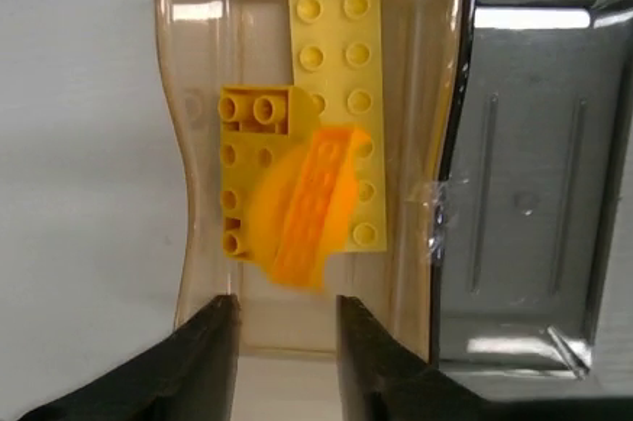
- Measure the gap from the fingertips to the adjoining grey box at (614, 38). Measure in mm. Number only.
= 156
